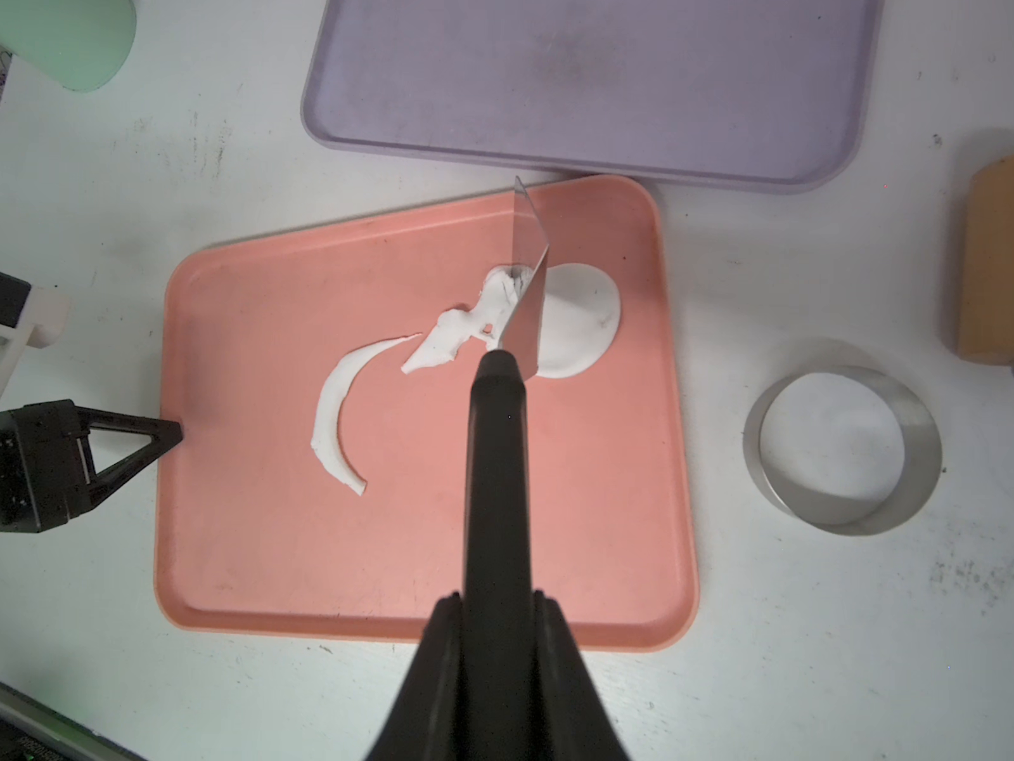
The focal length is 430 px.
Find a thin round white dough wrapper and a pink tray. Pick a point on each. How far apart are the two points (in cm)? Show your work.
Thin round white dough wrapper: pixel (580, 323), depth ≈ 27.9 cm
Pink tray: pixel (279, 553), depth ≈ 31.1 cm
Offset across the image ≈ 26.1 cm
Depth offset = 31.1 - 27.9 = 3.2 cm
Straight-line distance = √(offset across the image² + depth offset²) = √(26.1² + 3.2²) = 26.3 cm
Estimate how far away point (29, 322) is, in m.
0.262
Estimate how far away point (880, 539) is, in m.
0.233
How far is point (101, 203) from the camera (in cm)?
39.4
